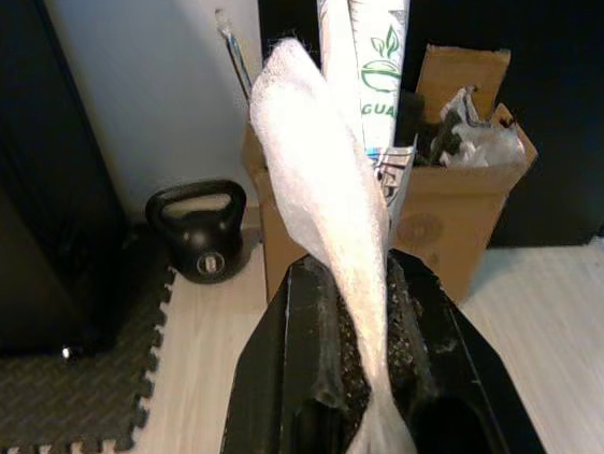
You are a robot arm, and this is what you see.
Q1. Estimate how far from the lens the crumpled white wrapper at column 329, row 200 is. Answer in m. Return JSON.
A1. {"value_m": 0.073}

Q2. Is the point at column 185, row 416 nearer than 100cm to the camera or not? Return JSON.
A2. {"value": true}

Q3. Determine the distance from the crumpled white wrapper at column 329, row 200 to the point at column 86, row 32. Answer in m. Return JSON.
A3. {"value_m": 0.898}

